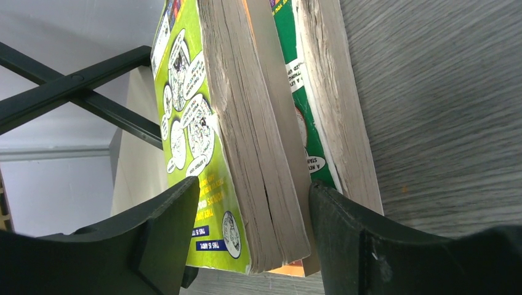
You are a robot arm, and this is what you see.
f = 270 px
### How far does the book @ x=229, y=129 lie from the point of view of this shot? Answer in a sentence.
In this image, the depth of the book @ x=229, y=129 is roughly 12.7 centimetres.

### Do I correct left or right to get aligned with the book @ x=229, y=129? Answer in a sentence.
To line up with the book @ x=229, y=129, the gripper must shift left.

